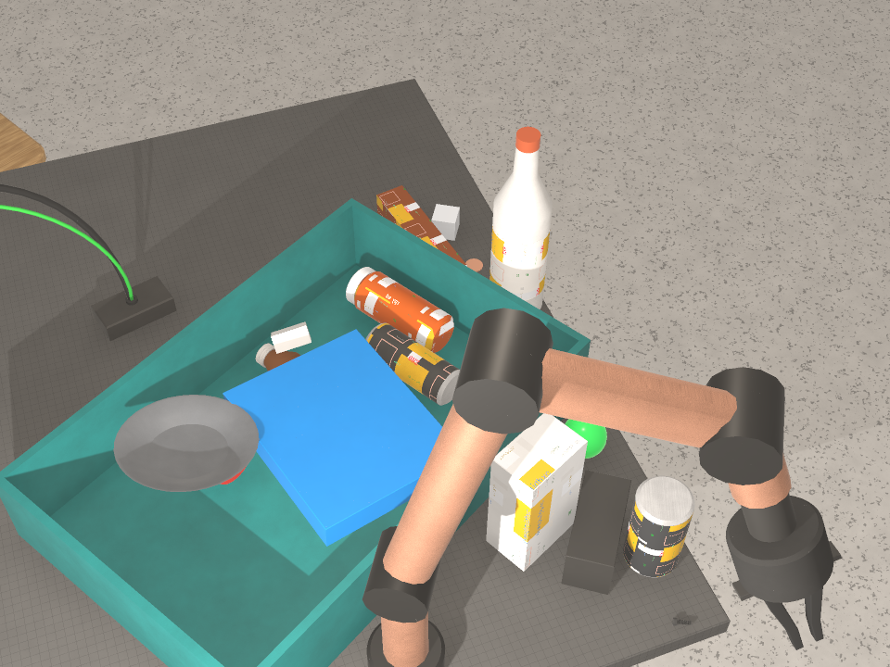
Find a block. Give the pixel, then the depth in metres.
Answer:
(291,337), 1.553 metres

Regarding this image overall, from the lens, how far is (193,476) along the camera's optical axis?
137.2 centimetres

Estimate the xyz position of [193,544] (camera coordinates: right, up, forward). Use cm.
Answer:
(-29.9, -25.1, 142.7)

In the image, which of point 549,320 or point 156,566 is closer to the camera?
point 156,566

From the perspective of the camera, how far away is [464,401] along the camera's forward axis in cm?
89.6

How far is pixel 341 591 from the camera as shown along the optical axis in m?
1.26

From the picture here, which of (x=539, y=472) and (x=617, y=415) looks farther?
(x=539, y=472)

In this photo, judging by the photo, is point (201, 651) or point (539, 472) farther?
point (539, 472)

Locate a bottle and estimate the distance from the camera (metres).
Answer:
(522, 224), 1.526 metres

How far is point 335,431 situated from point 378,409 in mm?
62

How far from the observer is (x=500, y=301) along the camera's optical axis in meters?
1.55

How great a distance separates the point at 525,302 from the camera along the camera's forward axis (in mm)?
1527

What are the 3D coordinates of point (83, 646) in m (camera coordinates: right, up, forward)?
(-0.404, -0.350, 1.344)

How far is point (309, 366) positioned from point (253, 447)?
0.15 metres

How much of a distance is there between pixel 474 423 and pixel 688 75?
281.8 centimetres

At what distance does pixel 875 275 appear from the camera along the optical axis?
299.6cm

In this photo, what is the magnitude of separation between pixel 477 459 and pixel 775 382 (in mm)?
249

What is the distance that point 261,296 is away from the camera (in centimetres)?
157.7

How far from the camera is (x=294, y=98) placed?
343.2 centimetres
